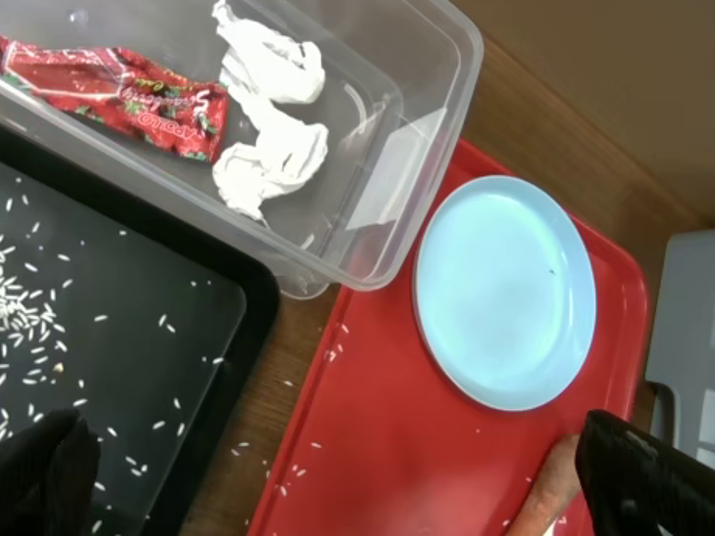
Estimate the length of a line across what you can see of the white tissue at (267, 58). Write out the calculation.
True span ~ 7.5 cm
Edge pixels: (217, 29), (319, 90)
Span in pixels = sqrt((319 - 217)**2 + (90 - 29)**2) = 119 px
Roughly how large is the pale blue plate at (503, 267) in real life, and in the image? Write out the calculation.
True span ~ 18.7 cm
Edge pixels: (504, 177), (504, 409)
Span in pixels = 409 - 177 = 232 px
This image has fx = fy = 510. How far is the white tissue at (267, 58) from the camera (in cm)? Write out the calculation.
Depth = focal length * true span / span in pixels = 510 * 7.5 / 119 = 32.1 cm
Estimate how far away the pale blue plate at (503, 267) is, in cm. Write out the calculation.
Depth = focal length * true span / span in pixels = 510 * 18.7 / 232 = 41.1 cm
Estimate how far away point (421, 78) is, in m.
0.353
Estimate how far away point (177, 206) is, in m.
0.262
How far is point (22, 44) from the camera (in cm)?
27.9
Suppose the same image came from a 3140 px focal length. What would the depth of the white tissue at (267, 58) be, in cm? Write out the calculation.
Depth = focal length * true span / span in pixels = 3140 * 7.5 / 119 = 197.9 cm
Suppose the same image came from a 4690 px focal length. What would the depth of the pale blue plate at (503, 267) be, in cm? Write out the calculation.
Depth = focal length * true span / span in pixels = 4690 * 18.7 / 232 = 378.0 cm
